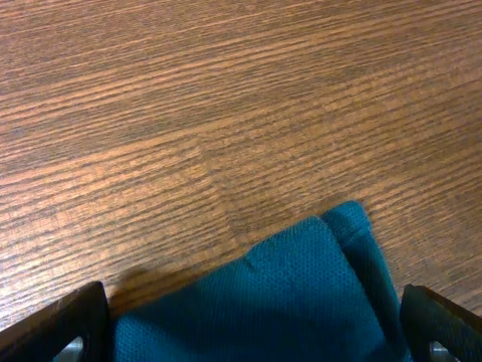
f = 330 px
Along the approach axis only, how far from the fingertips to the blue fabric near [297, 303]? around 0.6 centimeters
